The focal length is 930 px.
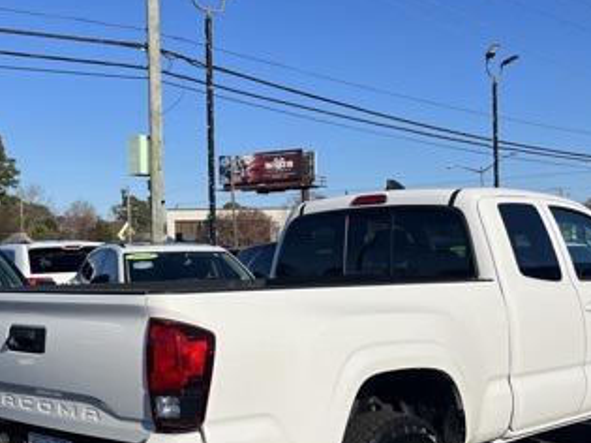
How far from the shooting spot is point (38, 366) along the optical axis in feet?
13.2

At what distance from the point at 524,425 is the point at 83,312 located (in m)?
2.60

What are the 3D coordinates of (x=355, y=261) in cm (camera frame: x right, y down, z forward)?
(37, 25, 571)

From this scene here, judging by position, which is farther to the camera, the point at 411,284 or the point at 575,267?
the point at 575,267

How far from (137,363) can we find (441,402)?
72.0 inches

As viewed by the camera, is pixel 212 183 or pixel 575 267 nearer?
pixel 575 267

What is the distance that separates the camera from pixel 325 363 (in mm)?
3860

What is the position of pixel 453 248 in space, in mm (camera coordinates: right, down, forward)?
(896, 158, 5274)

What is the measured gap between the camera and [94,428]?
12.2 ft

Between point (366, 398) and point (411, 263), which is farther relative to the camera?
point (411, 263)

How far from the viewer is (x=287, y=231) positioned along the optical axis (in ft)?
20.2

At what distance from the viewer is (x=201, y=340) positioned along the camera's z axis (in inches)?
137

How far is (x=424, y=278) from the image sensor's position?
520cm

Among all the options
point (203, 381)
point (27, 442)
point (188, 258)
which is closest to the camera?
point (203, 381)

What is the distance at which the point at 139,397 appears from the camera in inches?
139

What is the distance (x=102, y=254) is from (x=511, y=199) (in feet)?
24.8

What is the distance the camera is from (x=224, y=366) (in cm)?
349

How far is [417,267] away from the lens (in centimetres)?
543

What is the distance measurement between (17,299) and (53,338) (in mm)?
383

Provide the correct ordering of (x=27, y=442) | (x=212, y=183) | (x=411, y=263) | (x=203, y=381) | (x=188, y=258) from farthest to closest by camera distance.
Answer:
(x=212, y=183)
(x=188, y=258)
(x=411, y=263)
(x=27, y=442)
(x=203, y=381)

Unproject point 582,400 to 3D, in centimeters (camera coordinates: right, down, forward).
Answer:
(173, 108, 555)

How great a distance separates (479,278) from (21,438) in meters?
2.49

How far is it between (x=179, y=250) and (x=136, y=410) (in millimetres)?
8133
